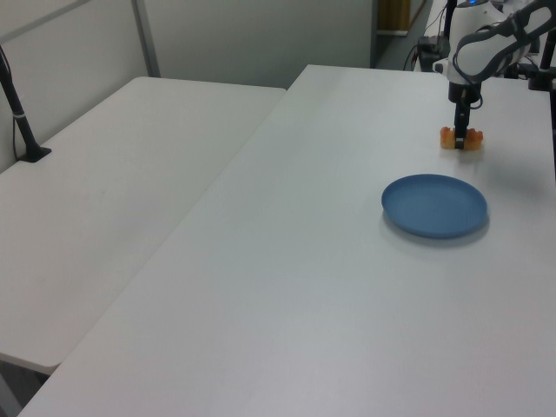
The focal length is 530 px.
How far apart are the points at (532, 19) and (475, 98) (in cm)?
30.3
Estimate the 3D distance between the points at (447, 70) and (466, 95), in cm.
7.5
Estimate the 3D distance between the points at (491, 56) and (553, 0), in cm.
15.0
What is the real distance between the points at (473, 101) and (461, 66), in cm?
18.3
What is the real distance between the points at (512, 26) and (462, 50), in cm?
11.1
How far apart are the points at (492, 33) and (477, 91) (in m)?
0.232
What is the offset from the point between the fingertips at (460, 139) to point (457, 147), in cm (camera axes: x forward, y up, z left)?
-4.3, -2.5, 2.1
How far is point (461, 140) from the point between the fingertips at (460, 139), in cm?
6.2
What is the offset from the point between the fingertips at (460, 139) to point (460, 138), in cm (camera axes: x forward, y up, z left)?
-6.0, -0.6, 2.1
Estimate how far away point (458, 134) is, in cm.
130.3
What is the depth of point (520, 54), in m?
1.139
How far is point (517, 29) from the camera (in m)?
1.018
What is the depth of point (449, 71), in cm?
126.6
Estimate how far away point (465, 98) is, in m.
1.278
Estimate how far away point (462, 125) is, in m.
1.286
